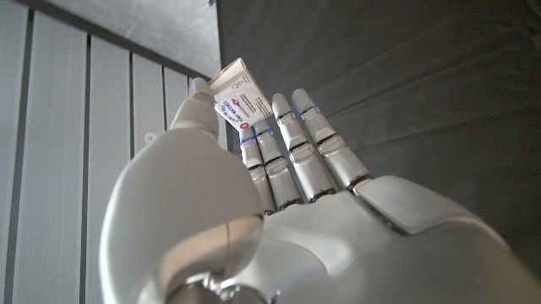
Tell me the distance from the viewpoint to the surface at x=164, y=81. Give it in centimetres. Close to 116.2cm.
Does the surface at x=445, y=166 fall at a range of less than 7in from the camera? No
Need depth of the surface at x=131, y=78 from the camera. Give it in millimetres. 1044mm, roughly.
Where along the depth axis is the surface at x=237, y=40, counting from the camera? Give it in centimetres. 85.0cm from the camera.
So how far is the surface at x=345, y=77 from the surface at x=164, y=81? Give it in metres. I'd say 1.091m.
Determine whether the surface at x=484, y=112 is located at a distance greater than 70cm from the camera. No
